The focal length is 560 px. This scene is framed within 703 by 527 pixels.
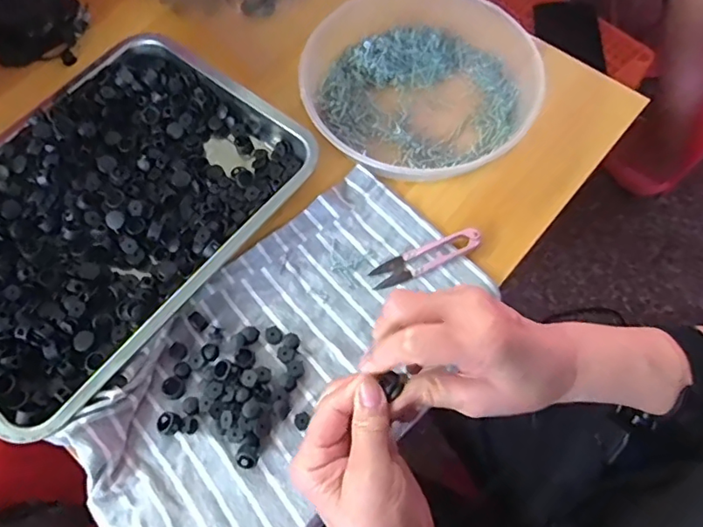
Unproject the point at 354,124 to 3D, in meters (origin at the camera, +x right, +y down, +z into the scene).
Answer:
(0.003, -0.137, 0.547)

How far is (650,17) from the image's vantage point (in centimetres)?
131.8

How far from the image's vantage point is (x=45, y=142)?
504 mm

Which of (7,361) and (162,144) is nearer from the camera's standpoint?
(7,361)

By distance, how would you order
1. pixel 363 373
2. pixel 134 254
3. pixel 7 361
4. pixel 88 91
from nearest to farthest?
pixel 363 373
pixel 7 361
pixel 134 254
pixel 88 91

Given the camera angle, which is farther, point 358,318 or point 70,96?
point 70,96

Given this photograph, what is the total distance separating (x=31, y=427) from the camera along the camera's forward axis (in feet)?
1.337

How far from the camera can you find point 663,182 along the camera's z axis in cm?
105.4

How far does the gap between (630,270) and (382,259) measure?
2.508 ft

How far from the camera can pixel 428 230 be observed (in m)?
0.503

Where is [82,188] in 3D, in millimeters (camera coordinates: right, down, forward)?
(-246, -69, 507)

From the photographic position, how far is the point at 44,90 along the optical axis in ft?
2.010

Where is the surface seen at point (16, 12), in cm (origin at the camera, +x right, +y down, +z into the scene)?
(-34.6, -25.9, 57.3)

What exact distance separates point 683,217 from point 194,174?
3.217 ft

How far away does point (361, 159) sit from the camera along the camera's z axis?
1.645 ft

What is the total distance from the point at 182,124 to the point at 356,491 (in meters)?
0.390

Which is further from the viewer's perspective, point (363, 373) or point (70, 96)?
point (70, 96)

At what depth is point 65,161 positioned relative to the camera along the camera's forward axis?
0.505 m

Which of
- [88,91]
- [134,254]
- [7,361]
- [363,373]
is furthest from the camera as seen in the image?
[88,91]

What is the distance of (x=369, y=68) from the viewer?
0.563 meters

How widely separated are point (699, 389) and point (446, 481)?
12.62 inches

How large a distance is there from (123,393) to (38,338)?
0.087 metres

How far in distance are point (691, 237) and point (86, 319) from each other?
107.8cm
